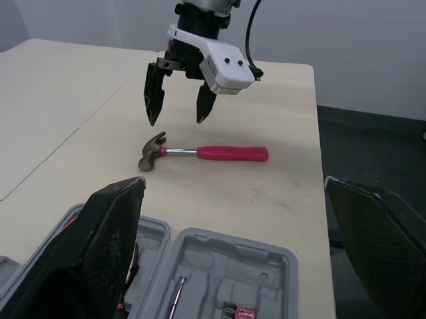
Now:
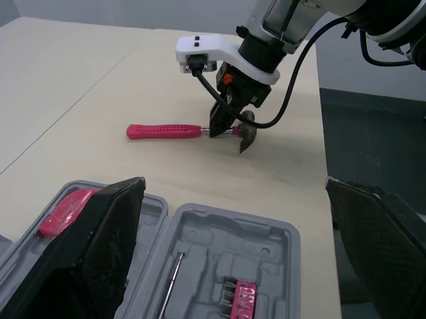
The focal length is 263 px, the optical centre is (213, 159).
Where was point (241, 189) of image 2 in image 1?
[241, 213]
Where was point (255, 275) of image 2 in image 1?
[254, 301]
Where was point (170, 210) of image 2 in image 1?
[172, 234]
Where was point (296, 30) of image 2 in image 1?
moved
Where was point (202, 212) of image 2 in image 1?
[203, 237]
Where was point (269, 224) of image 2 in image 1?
[267, 250]
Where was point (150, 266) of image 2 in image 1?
[152, 291]
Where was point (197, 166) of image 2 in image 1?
[198, 189]
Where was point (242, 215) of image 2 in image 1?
[242, 240]
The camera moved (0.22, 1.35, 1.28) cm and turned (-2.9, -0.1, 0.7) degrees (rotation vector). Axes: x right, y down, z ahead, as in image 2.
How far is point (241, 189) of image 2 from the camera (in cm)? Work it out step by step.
Match in image 1: (241, 213)
Lens distortion: small
With the camera's turn undone = (241, 213) rotated by (2.9, 0.1, -0.7) degrees = (242, 199)
Parallax in y = 199 - 189 = 10 px
Pixels from centre = 199 - 159 = 40 px
Depth = (focal length · move down - pixels from centre · move ahead) / parallax = (263 · 1.35 - 40 · 1.28) / 10 = (355.05 - 51.2) / 10 = 303.85 / 10 = 30.4 cm
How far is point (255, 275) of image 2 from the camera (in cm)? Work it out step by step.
Match in image 1: (254, 301)
Lens distortion: small
With the camera's turn undone = (254, 301) rotated by (2.9, 0.1, -0.7) degrees = (255, 284)
Parallax in y = 284 - 275 = 9 px, too small to triangulate
Depth by eye ≈ 21.6 cm
